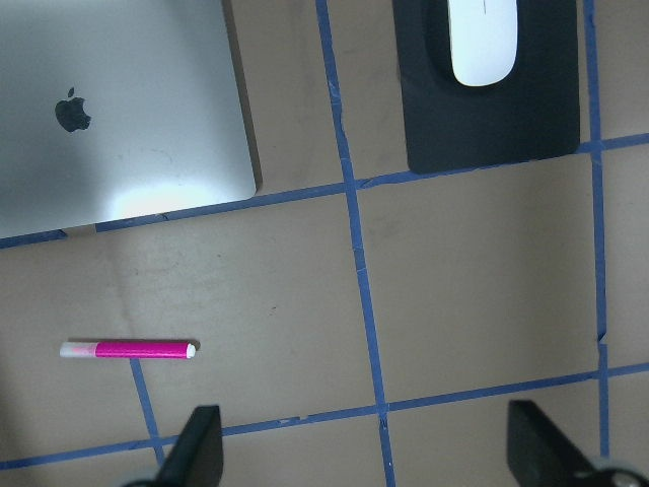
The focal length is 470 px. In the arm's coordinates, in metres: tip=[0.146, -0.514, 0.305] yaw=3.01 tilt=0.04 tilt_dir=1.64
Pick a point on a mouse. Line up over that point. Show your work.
Mouse: pixel (483, 25)
Going straight down, the gripper lands at: (337, 256)
Offset right in the picture ≈ 0.129 m
Offset up in the picture ≈ 0.203 m
Picture right, in the arm's axes = (cos(yaw), sin(yaw)) = (cos(3.01), sin(3.01)) = (-0.991, 0.131)
Picture up, in the arm's axes = (-sin(yaw), cos(yaw)) = (-0.131, -0.991)
Move = offset right × picture right + offset up × picture up = 0.129 × (-0.991, 0.131) + 0.203 × (-0.131, -0.991) = (-0.154, -0.184) m
Goal = tip + move = (0.146, -0.514) + (-0.154, -0.184) = (-0.008, -0.698) m
Distance to move = √((-0.154)² + (-0.184)²) = 0.240 m
Already lined up (within 0.02 m)? 0.240 ≥ 0.02, so no
